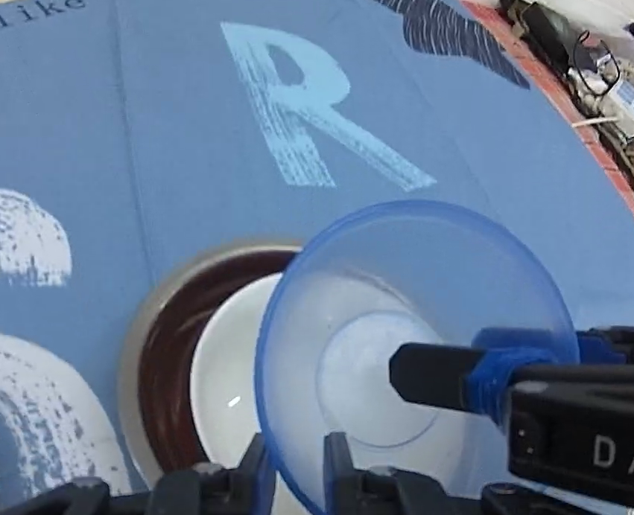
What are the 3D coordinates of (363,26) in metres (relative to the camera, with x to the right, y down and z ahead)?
(0.046, -0.237, 0.533)

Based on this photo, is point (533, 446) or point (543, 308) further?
point (543, 308)

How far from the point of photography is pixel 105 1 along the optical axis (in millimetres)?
430

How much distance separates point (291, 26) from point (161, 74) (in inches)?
6.35

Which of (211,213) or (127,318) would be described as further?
(211,213)

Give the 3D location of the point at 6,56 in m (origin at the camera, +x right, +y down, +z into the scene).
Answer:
(-0.228, -0.154, 0.347)

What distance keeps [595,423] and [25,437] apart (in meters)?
0.21

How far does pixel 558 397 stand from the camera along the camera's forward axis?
9.7cm

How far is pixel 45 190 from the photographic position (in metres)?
0.28

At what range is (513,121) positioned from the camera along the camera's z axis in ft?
1.66

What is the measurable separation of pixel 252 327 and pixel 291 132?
202 millimetres

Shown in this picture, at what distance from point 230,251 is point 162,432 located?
0.280 ft

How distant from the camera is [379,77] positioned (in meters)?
0.47

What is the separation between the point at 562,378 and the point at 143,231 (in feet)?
0.77

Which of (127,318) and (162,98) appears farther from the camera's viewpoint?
(162,98)

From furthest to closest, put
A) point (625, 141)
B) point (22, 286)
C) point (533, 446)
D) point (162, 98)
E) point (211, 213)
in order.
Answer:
point (625, 141)
point (162, 98)
point (211, 213)
point (22, 286)
point (533, 446)

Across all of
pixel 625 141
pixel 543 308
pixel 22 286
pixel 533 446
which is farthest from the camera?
pixel 625 141

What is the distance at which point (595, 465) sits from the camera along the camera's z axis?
0.293ft

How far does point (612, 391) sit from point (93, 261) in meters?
0.24

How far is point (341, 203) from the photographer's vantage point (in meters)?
0.35

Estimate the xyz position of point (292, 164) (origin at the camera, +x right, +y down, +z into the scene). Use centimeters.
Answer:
(-1.6, -6.1, 35.9)

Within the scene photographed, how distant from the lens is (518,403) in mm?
104

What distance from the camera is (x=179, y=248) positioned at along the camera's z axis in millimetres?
288
